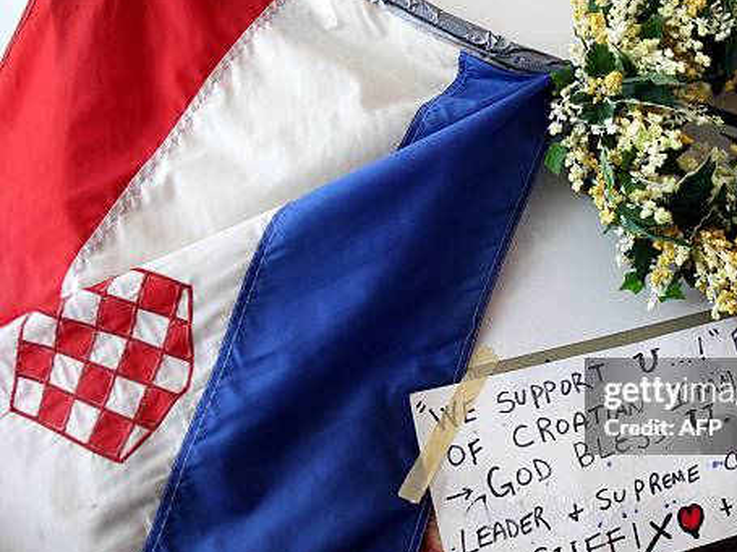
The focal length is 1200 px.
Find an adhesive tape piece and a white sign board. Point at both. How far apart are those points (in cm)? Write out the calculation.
Adhesive tape piece: at (447, 424), depth ≈ 99.2 cm
White sign board: at (634, 502), depth ≈ 100.4 cm
Difference in the image plane ≈ 17.0 cm
Depth difference = 100.4 - 99.2 = 1.2 cm
Distance = sqrt(difference in the image plane^2 + depth difference^2) = sqrt(17.0^2 + 1.2^2) = 17.0 cm
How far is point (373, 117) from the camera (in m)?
1.037
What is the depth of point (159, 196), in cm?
100.6
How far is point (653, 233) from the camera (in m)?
0.998
